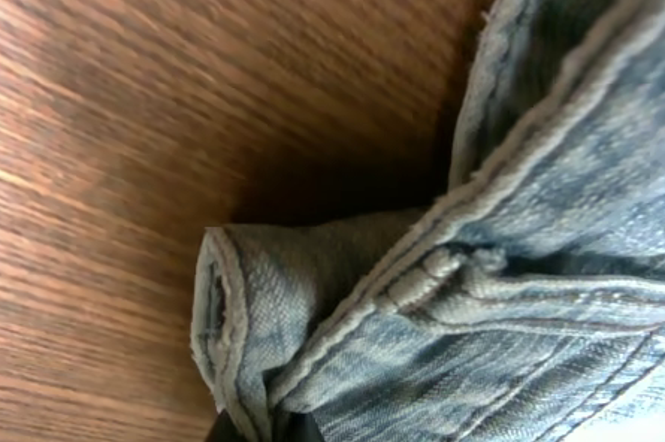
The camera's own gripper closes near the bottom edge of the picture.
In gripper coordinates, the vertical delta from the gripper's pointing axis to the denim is 0.02m up.
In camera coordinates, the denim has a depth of 0.09m.
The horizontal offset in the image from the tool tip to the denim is 0.04m right.
